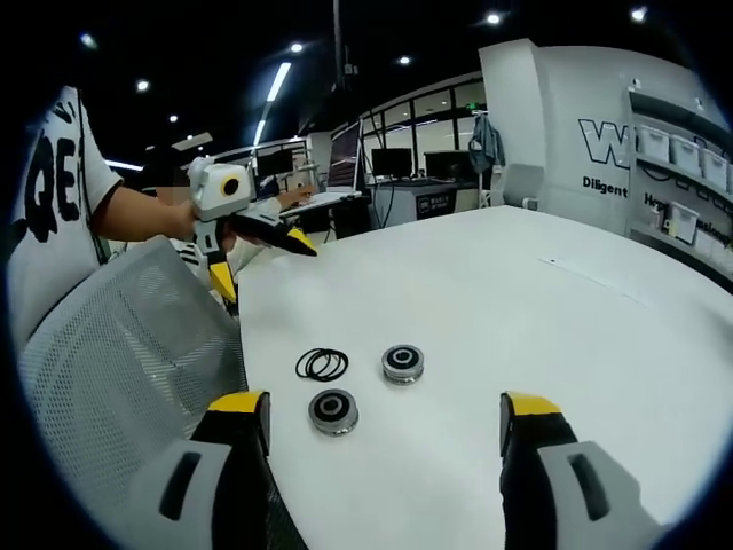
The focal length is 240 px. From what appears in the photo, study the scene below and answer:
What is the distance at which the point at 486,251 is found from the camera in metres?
0.51

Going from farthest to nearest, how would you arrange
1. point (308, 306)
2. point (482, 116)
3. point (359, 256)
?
1. point (482, 116)
2. point (359, 256)
3. point (308, 306)

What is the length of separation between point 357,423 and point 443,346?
0.13 m

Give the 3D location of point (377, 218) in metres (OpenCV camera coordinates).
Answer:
(0.001, -0.654, 2.442)

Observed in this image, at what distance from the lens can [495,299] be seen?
0.33 metres

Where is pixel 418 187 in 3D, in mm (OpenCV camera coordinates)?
(376, -859, 2068)

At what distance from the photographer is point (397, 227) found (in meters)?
0.75

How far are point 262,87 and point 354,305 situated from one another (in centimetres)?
416.9

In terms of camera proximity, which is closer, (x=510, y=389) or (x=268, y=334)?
(x=510, y=389)

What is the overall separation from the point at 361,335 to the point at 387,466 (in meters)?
0.17

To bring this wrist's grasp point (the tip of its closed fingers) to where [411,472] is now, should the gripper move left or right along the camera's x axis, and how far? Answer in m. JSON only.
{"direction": "right", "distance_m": 0.021}

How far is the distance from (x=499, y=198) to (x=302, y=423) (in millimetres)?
2622

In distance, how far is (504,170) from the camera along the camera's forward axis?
81.02 inches

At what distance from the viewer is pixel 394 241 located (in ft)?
2.06

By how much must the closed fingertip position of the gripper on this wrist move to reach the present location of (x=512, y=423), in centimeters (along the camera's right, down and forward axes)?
(6.9, 1.4, -2.7)

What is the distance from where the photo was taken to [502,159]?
201.3 centimetres

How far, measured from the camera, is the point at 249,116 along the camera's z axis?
330.3 cm

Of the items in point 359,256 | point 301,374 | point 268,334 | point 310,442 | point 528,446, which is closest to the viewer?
point 528,446

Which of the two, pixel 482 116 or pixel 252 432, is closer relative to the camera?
pixel 252 432

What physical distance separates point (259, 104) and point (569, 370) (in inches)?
191.92

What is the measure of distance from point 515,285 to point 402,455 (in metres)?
0.33

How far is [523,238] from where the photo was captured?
22.69 inches

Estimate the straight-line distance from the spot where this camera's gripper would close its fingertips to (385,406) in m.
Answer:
0.09

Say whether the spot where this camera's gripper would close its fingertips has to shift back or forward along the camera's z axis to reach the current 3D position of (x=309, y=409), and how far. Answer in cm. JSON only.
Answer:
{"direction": "forward", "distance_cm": 5.5}

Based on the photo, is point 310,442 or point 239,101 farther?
point 239,101

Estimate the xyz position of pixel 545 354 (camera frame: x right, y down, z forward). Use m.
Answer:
(0.191, 0.083, 0.217)

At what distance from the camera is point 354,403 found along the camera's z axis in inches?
7.34
